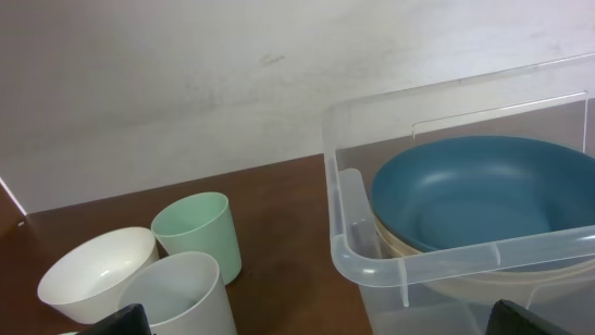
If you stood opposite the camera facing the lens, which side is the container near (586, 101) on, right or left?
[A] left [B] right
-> [A]
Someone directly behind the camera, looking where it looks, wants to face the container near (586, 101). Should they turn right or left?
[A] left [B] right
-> [B]
